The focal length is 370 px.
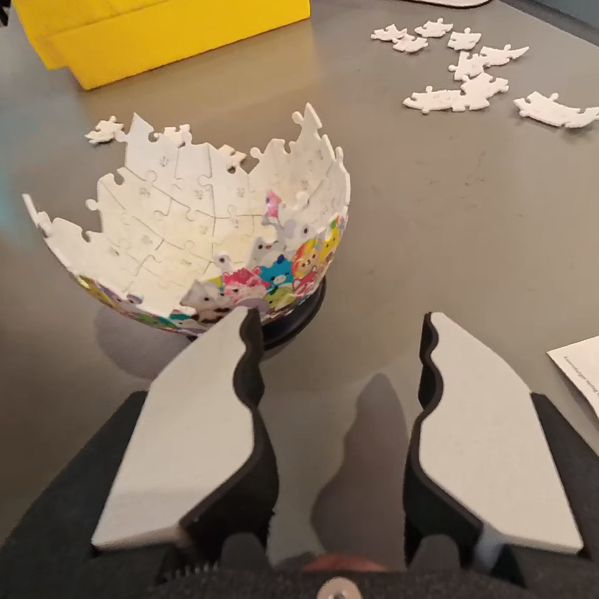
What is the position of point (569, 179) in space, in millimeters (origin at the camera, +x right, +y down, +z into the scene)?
(181, -77, 239)

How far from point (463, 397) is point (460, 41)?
0.41m

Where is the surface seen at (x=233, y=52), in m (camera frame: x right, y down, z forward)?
(-0.065, -0.263, 0.461)

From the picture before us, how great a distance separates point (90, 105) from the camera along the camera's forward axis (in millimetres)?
441

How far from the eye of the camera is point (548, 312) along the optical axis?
0.18 meters

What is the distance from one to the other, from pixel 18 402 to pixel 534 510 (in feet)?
0.83

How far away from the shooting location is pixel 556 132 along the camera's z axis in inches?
10.65

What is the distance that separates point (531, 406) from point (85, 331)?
24.5 cm

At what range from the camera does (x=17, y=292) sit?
0.28 metres

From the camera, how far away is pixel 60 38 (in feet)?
1.40

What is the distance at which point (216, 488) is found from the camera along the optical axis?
0.07 meters

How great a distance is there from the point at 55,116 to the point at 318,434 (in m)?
0.44

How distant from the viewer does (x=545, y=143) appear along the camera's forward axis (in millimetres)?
265

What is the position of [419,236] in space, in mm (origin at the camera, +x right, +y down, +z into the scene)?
(79, -37, 235)

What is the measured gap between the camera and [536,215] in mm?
225

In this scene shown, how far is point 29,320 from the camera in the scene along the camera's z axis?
0.26 m
